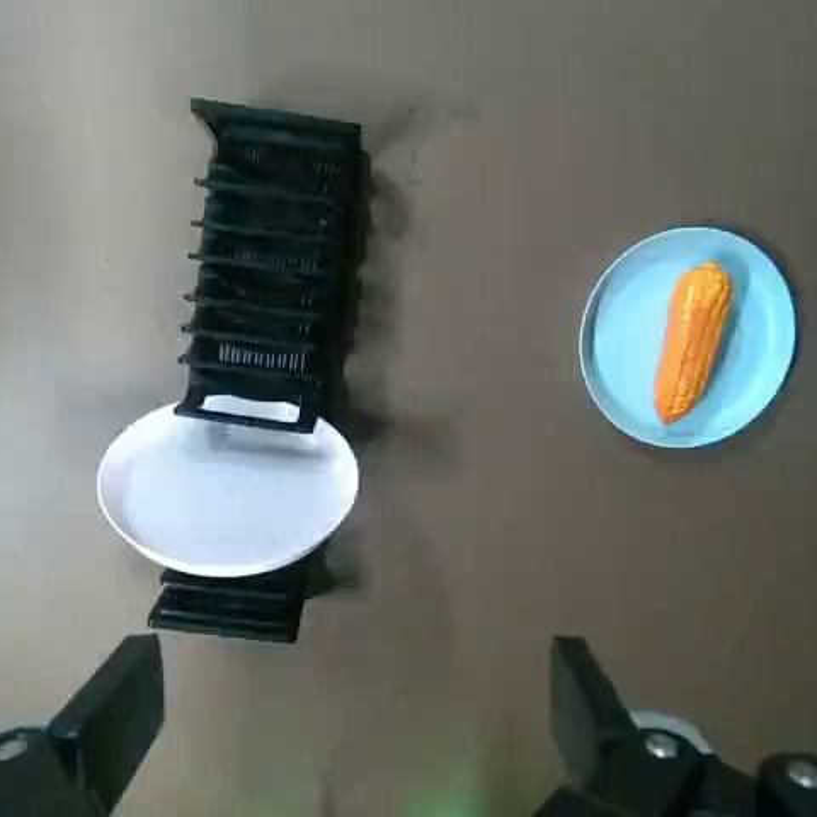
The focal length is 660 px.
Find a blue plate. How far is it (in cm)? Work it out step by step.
Pixel: (623, 324)
Endpoints: (687, 228), (687, 446)
Size in the image = 446 − 228 = 218 px
Physical size ≈ 18.6 cm
Depth = focal length × physical size ÷ size in the image = 660 × 18.6 ÷ 218 = 56.3 cm
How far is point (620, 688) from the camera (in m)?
0.630
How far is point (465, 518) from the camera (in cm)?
59.4
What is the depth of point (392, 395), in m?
0.572
